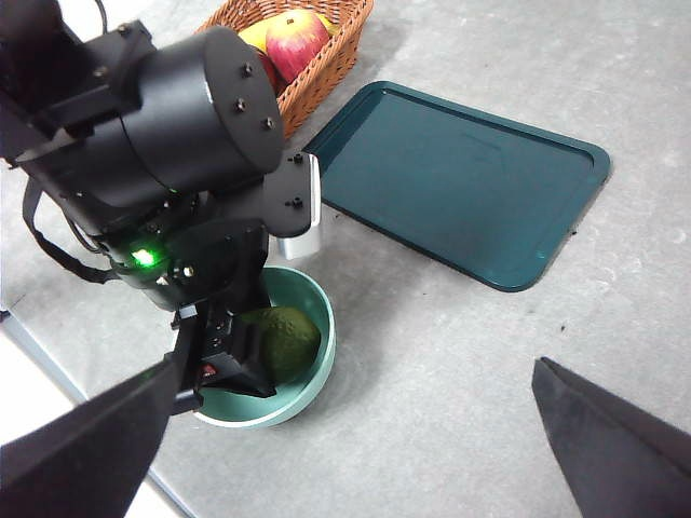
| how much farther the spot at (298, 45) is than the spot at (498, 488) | 197 mm |
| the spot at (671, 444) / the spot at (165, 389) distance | 104 mm |
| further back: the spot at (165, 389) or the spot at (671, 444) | The spot at (165, 389) |
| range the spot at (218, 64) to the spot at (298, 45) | 336 mm |
